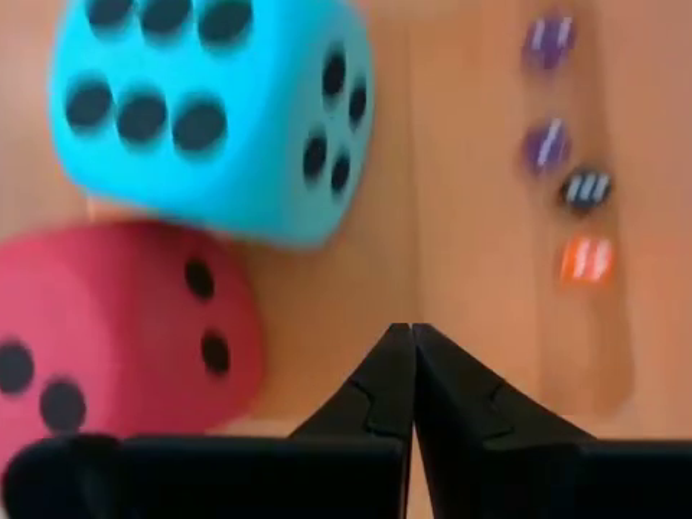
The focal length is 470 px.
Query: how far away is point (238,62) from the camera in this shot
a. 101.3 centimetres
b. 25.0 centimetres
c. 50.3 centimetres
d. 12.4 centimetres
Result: d. 12.4 centimetres
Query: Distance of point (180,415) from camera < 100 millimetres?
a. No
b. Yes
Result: a. No
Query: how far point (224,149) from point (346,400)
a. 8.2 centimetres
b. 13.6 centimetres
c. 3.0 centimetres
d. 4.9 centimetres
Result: a. 8.2 centimetres
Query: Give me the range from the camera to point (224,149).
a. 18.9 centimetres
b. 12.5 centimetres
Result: b. 12.5 centimetres
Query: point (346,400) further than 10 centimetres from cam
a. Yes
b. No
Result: b. No
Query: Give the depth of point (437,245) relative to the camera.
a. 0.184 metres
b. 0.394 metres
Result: a. 0.184 metres
